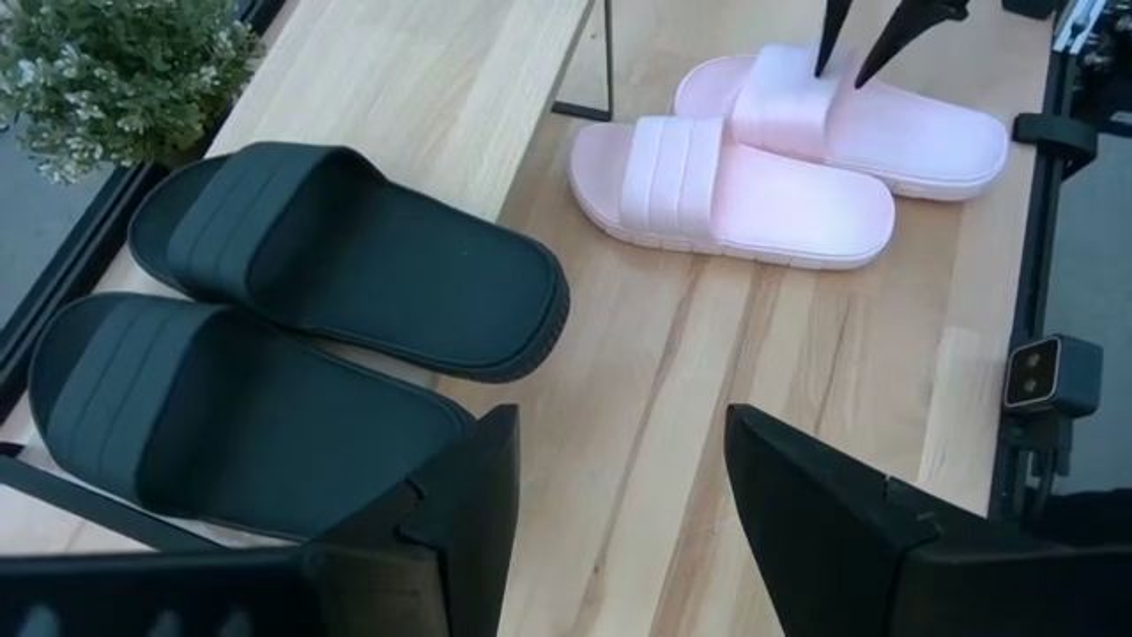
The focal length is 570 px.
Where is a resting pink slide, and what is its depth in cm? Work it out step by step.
Location: (897, 135)
Edge pixels: (697, 67), (1001, 166)
Size in pixels = √((1001 - 697)² + (166 - 67)²) = 320 px
Actual size ≈ 24.3 cm
Depth = focal length × actual size / size in pixels = 570 × 24.3 / 320 = 43.3 cm
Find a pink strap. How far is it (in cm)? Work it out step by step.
Location: (787, 98)
Edge pixels: (773, 151), (807, 47)
Size in pixels = √((807 - 773)² + (151 - 47)²) = 109 px
Actual size ≈ 8.5 cm
Depth = focal length × actual size / size in pixels = 570 × 8.5 / 109 = 44.4 cm
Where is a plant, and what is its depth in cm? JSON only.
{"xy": [124, 69], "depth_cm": 36.3}
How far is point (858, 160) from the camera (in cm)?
43.8
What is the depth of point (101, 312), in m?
0.273
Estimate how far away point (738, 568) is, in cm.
37.8
